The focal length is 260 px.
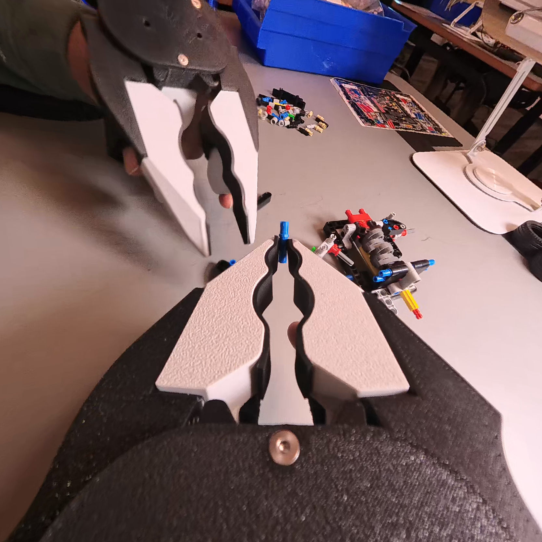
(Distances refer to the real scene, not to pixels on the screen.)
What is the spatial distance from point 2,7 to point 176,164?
169 mm

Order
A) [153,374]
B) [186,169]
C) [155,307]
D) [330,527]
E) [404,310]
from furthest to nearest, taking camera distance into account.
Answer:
1. [404,310]
2. [155,307]
3. [186,169]
4. [153,374]
5. [330,527]

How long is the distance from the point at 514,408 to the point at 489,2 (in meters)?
0.463

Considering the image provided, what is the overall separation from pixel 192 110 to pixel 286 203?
11.7 centimetres

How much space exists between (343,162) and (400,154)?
11.3cm

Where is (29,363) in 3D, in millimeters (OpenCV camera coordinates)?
(-131, 50, 153)

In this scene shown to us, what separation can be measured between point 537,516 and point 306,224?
0.834 ft

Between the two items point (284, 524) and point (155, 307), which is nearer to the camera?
point (284, 524)

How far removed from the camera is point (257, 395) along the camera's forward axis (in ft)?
0.531

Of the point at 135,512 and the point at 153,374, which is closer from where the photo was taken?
the point at 135,512

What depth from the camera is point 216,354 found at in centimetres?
7.3

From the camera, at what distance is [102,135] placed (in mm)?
268

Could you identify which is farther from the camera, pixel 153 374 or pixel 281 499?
pixel 153 374

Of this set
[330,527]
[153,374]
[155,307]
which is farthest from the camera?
[155,307]

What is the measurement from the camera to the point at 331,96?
448 mm

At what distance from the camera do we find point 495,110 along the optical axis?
0.352 metres

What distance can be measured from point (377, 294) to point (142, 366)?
0.179m

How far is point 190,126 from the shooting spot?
195mm

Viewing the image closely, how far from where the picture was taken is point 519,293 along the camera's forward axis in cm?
26.0

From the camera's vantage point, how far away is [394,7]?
1.626 metres

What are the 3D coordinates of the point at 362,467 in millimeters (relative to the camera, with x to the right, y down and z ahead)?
(17, 35, 47)

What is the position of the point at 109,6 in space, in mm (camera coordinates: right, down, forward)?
(-83, -136, 136)

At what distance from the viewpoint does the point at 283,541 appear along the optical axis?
0.040 m
